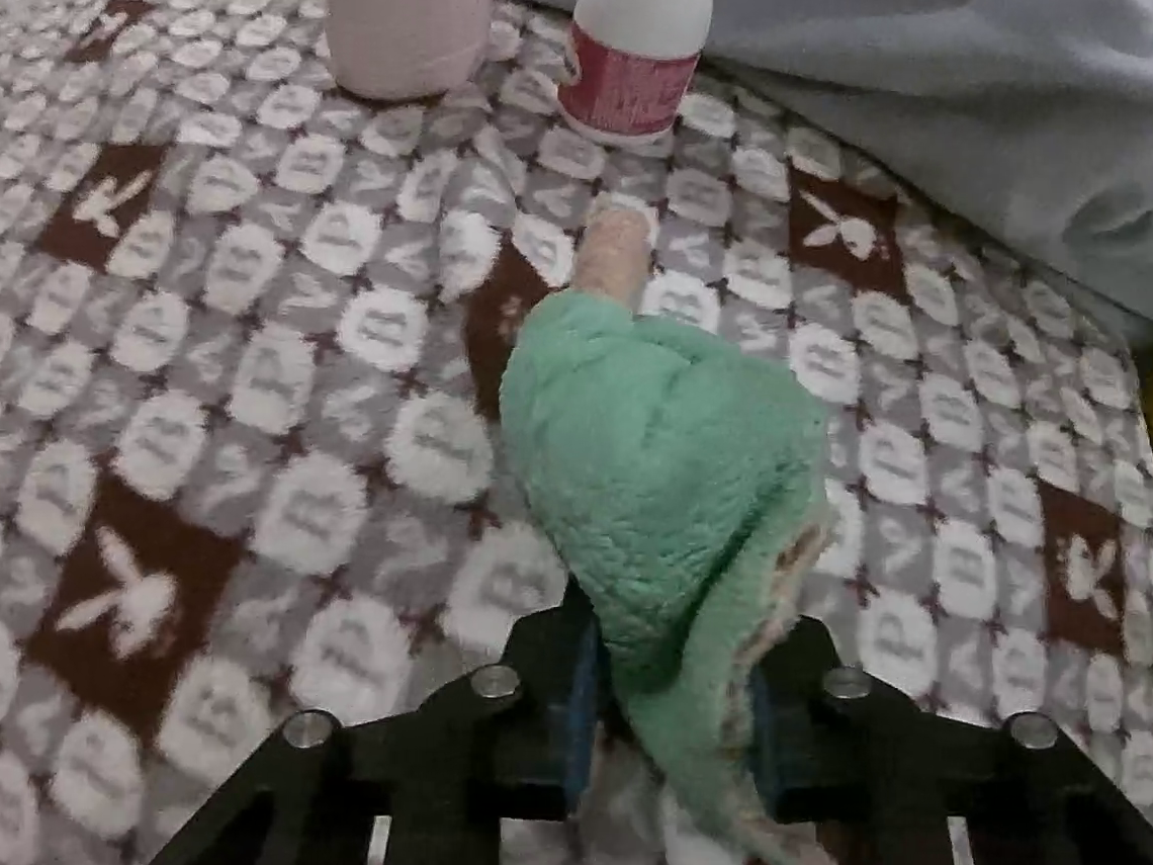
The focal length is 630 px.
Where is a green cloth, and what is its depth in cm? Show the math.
Pixel: (667, 465)
Endpoints: (594, 613), (828, 502)
Size in the image = √((828 - 594)² + (613 - 502)²) = 259 px
Physical size ≈ 4.1 cm
Distance from the camera = focal length · physical size / size in the image = 630 · 4.1 / 259 = 10.0 cm
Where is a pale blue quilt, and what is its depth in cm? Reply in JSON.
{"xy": [1031, 61], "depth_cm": 16.6}
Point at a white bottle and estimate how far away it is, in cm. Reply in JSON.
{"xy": [647, 11], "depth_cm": 17.1}
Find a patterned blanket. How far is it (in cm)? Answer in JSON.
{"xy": [170, 364], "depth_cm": 13.0}
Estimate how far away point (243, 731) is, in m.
0.10
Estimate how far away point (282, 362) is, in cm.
14.1
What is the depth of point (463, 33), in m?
0.19
